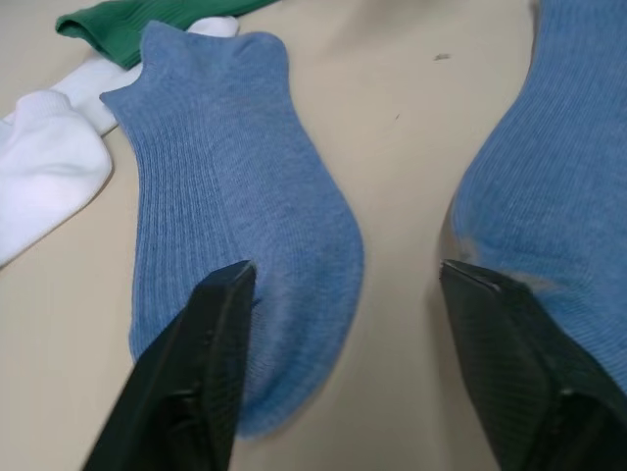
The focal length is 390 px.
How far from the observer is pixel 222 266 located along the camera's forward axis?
127mm

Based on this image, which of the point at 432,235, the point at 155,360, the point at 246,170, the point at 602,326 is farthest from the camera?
the point at 246,170

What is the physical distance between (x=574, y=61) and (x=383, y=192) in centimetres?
9.4

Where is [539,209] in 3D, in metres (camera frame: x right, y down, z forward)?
(0.066, -0.007, 0.112)

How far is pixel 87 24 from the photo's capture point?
0.238 meters

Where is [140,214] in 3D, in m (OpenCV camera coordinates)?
(-0.068, -0.007, 0.156)

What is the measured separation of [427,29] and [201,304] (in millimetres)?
185

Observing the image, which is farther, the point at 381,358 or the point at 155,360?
the point at 381,358

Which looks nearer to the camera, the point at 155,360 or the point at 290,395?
the point at 155,360

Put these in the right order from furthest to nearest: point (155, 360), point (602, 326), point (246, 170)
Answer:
point (246, 170) > point (602, 326) > point (155, 360)

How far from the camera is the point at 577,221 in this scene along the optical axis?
4.25 inches

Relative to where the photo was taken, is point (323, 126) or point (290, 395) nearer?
point (290, 395)

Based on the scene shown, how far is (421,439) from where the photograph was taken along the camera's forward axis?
88 mm

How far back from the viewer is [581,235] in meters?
0.105

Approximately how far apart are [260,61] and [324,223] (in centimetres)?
11.9

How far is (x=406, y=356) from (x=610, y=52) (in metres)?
0.143

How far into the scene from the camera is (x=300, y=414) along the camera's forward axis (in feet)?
0.321

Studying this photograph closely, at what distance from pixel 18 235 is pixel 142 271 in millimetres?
78

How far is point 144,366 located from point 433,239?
9.0 cm

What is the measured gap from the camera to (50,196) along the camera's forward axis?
177 millimetres

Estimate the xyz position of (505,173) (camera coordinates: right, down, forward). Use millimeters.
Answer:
(61, -19, 123)

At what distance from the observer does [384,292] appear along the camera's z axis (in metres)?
0.115

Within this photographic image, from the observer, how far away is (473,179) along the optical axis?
0.409 ft
